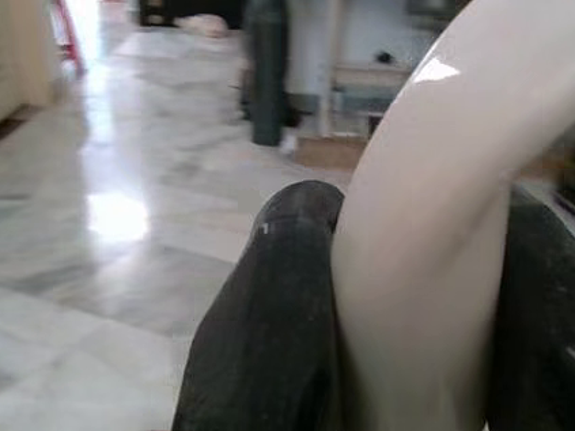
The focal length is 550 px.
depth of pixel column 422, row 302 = 6 cm
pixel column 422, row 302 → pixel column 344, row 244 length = 1 cm
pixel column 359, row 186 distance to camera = 6 cm
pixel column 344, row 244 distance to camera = 6 cm
